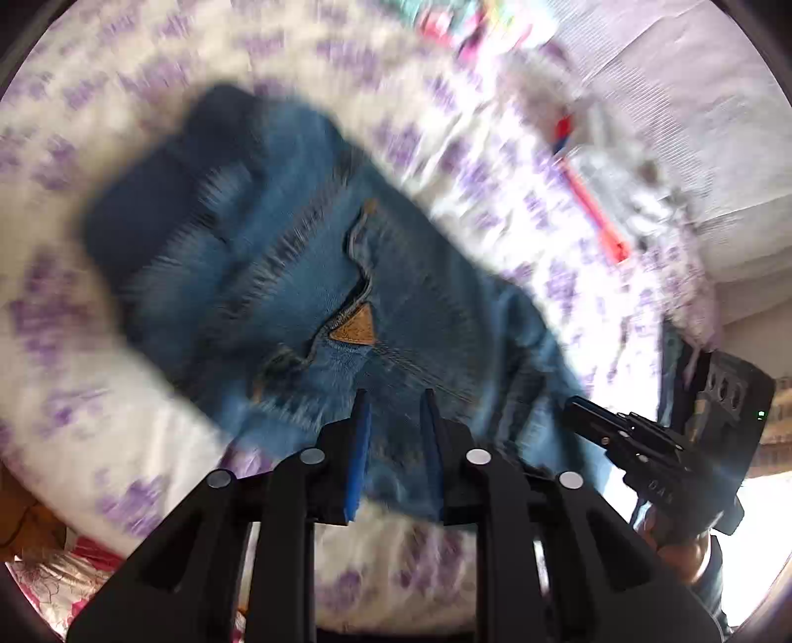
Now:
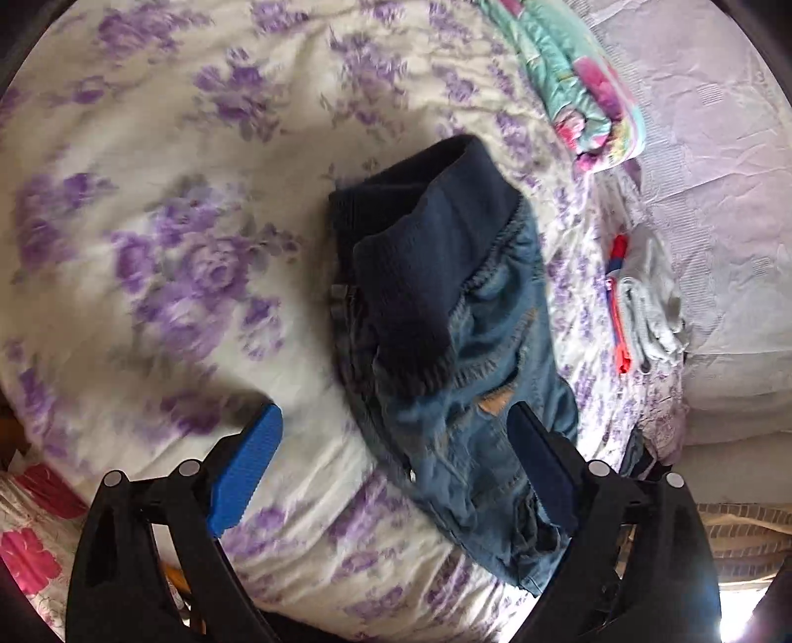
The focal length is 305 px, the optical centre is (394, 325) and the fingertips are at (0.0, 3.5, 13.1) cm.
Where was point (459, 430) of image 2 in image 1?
[305, 372]
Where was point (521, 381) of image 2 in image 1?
[392, 294]
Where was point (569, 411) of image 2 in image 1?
[528, 318]
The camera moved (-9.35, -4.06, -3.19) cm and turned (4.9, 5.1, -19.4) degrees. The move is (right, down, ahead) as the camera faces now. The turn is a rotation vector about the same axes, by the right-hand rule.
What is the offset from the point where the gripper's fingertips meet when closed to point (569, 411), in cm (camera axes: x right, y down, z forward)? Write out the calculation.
Match in image 1: (528, 318)
Lens distortion: too large to triangulate
Estimated depth ≈ 25.1 cm
Right of the camera ≈ 17.0 cm
Down from the camera ≈ 8.3 cm
From the fingertips = (right, down, depth) − fingertips = (17.0, 8.3, 25.1) − (0.0, 3.5, 13.1) = (17.0, 4.8, 12.0) cm
Between the fingers? no
